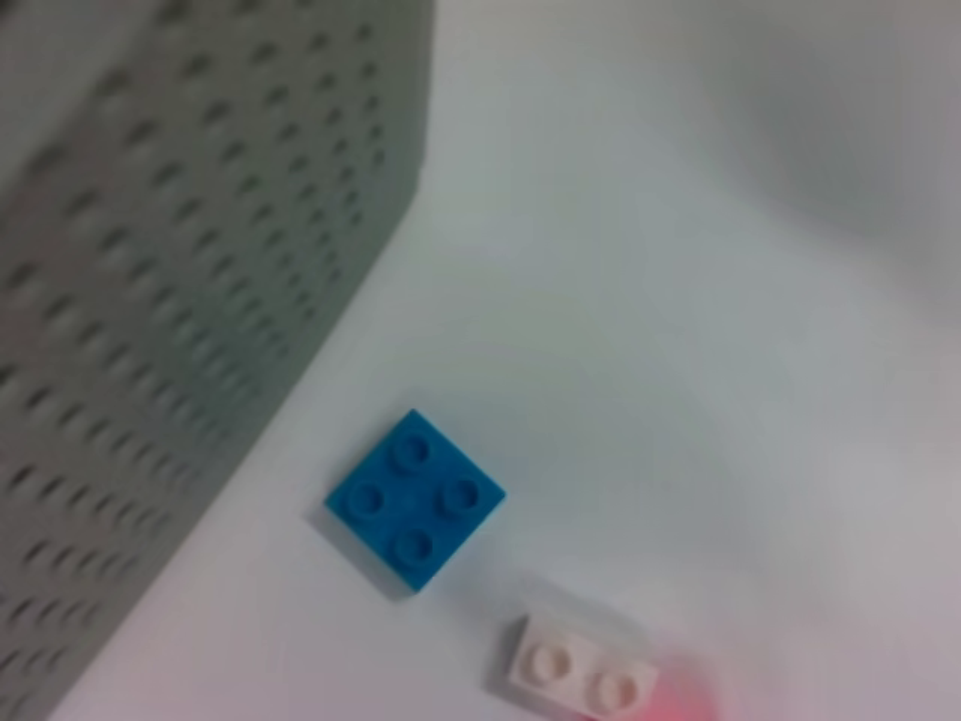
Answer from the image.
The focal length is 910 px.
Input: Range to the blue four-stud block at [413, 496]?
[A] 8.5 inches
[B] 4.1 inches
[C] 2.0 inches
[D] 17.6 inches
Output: A
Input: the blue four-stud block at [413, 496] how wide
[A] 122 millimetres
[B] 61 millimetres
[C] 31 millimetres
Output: C
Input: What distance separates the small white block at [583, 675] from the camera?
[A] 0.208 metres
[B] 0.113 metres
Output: A
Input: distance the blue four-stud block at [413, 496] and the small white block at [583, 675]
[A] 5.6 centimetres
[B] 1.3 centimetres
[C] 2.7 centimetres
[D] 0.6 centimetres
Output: A
